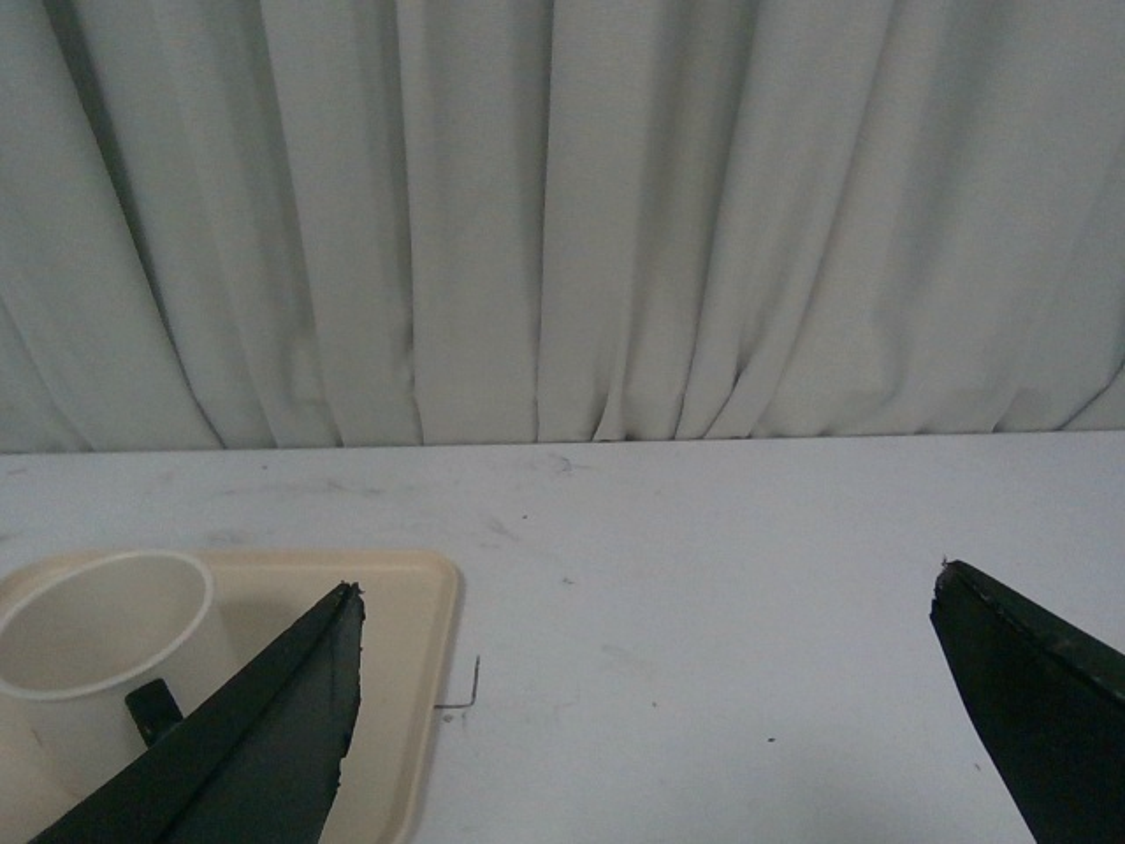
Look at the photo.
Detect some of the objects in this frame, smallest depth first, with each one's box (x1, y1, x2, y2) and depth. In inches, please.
1. beige tray: [0, 550, 459, 844]; 18.4 in
2. white curtain: [0, 0, 1125, 452]; 18.9 in

